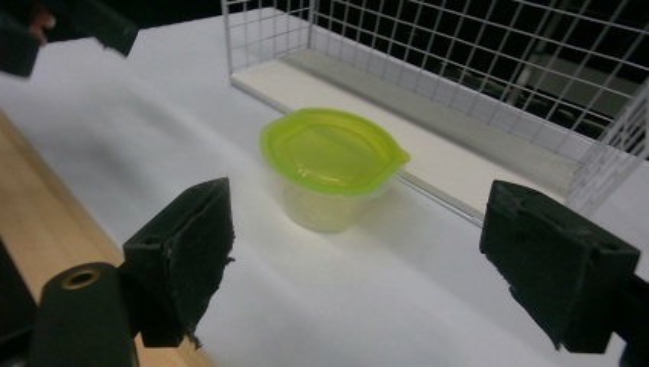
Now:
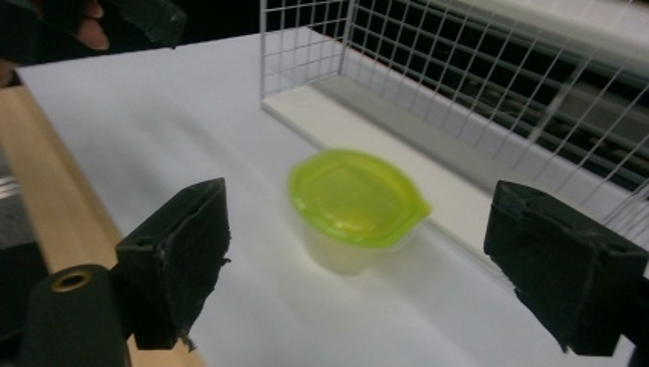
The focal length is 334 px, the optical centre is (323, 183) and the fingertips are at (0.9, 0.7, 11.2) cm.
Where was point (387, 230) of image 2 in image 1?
[366, 178]
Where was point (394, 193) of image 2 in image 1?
[370, 145]
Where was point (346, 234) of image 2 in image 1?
[325, 186]
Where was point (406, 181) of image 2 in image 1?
[382, 134]
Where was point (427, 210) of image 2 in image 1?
[405, 158]
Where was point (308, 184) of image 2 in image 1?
[282, 142]
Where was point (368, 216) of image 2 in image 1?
[345, 167]
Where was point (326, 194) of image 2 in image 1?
[302, 151]
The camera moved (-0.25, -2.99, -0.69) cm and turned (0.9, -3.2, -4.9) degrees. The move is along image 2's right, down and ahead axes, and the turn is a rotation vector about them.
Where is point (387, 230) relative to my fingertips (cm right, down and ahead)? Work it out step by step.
In image 1: (366, 178)
Lens distortion: small
With the camera's turn undone = (366, 178) rotated by (-0.9, 3.2, 4.9) degrees = (385, 188)
Parallax in y = 188 - 230 = -42 px
Pixels from centre = 188 - 183 = 5 px
Depth = (focal length · move down - pixels from centre · move ahead) / parallax = (334 · (-2.99) - 5 · (-0.69)) / (-42) = (-998.66 - (-3.45)) / (-42) = -995.21 / (-42) = 23.7 cm
Right of the camera = (x - centre x) · depth / focal length = (387 - 323) · 23.7 / 334 = 4.5 cm
Down from the camera = (y - centre y) · depth / focal length = (230 - 183) · 23.7 / 334 = 3.3 cm
Offset = (right, down, depth) - fingertips = (4.5, 3.3, 23.7) - (0.9, 0.7, 11.2) = (3.6, 2.6, 12.5) cm
Would closing now pinch that exact spot? no
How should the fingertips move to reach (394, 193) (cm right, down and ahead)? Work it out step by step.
In image 1: (370, 145)
Lens distortion: small
With the camera's turn undone = (370, 145) rotated by (-0.9, 3.2, 4.9) degrees = (392, 155)
Parallax in y = 155 - 193 = -38 px
Pixels from centre = 155 - 183 = -28 px
Depth = (focal length · move down - pixels from centre · move ahead) / parallax = (334 · (-2.99) - (-28) · (-0.69)) / (-38) = (-998.66 - 19.32) / (-38) = -1017.98 / (-38) = 26.8 cm
Right of the camera = (x - centre x) · depth / focal length = (394 - 323) · 26.8 / 334 = 5.7 cm
Down from the camera = (y - centre y) · depth / focal length = (193 - 183) · 26.8 / 334 = 0.8 cm
Offset = (right, down, depth) - fingertips = (5.7, 0.8, 26.8) - (0.9, 0.7, 11.2) = (4.8, 0.1, 15.6) cm
Would closing now pinch that exact spot? no
